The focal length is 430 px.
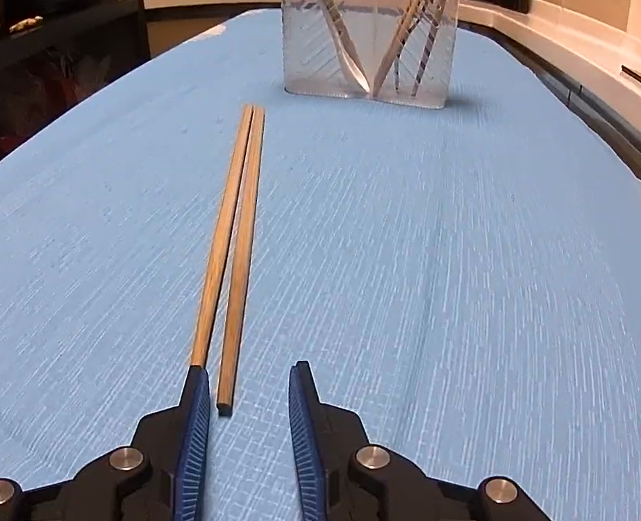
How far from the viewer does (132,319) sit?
145 millimetres

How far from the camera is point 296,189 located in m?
0.220

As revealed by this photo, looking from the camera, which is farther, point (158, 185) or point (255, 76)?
point (255, 76)

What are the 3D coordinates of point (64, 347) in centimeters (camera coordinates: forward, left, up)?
(13.1, 9.1, -3.1)

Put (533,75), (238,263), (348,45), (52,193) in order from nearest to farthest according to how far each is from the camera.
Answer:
1. (238,263)
2. (52,193)
3. (348,45)
4. (533,75)

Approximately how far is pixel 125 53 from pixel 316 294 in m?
1.007

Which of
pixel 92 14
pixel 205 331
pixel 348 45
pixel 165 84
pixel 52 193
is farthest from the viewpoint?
pixel 92 14

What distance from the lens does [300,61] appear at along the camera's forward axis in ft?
1.095

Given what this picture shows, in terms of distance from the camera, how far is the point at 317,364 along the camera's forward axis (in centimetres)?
13.7

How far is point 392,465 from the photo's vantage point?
75mm

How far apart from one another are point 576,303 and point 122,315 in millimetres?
192

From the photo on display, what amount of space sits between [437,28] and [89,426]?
1.145ft

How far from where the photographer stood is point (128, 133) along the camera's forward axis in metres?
0.273

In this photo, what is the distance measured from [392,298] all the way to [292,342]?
0.144 ft

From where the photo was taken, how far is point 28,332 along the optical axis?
0.438 feet

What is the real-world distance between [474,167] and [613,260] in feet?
0.346

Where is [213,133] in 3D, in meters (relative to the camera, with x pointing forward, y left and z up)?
(0.272, 0.070, 0.086)

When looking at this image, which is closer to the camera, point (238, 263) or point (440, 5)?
point (238, 263)

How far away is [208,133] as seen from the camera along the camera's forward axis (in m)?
0.274

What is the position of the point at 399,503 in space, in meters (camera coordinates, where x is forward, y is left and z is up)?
(0.064, -0.015, -0.041)

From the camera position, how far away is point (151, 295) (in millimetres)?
155

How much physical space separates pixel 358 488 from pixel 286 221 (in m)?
0.141

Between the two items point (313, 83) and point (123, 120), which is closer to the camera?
point (123, 120)
